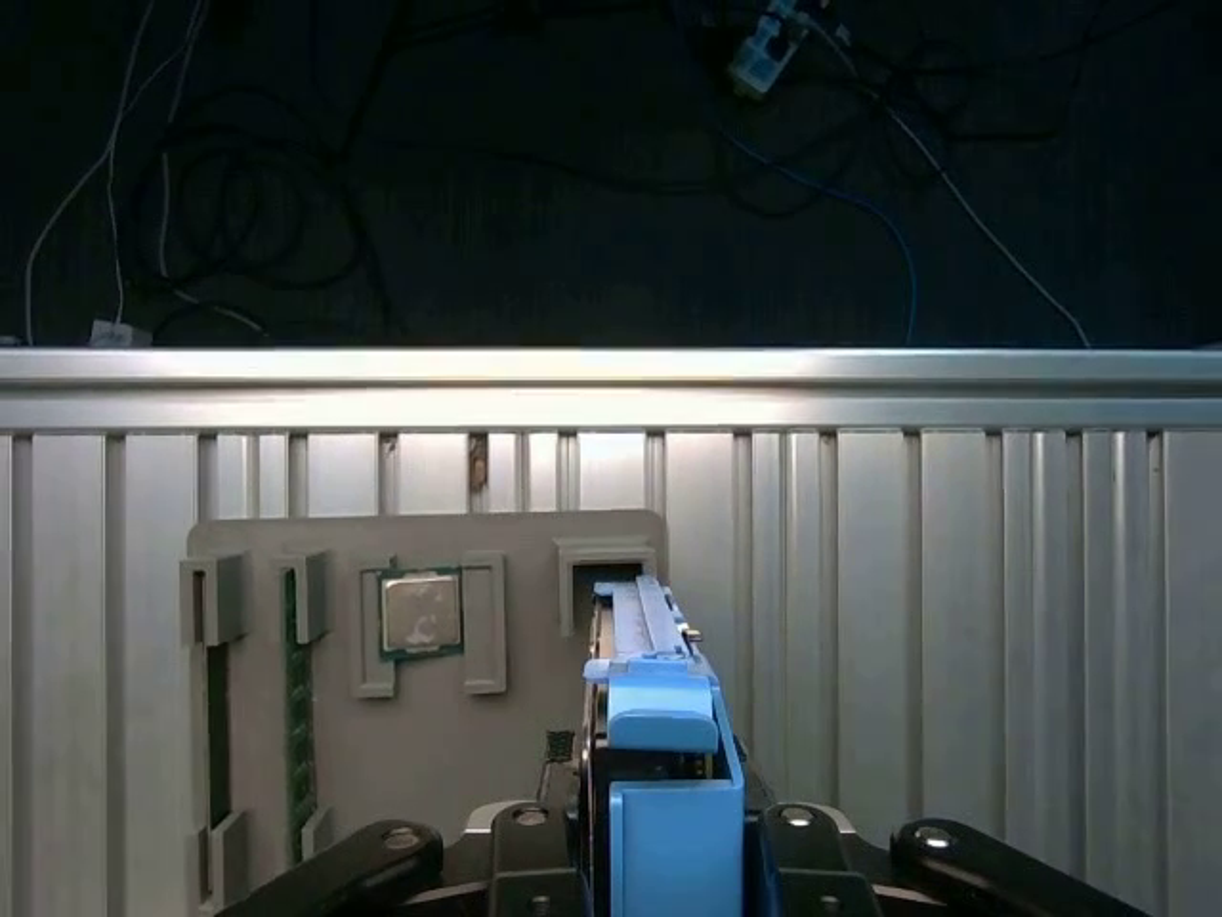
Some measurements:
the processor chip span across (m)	0.032
